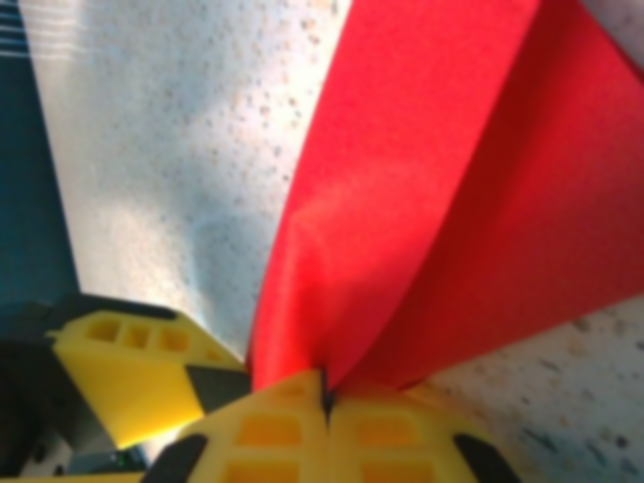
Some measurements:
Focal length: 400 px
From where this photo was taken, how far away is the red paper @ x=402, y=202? 7.0 cm
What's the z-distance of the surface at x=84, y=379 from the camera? 12.7 cm
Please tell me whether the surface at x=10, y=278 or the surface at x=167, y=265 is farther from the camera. the surface at x=10, y=278
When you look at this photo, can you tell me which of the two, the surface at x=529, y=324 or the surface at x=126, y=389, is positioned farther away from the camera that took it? the surface at x=126, y=389
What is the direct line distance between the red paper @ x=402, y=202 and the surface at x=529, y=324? 2.8 cm
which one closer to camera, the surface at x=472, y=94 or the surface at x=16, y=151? the surface at x=472, y=94
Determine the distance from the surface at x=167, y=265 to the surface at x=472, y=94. 20.0 cm
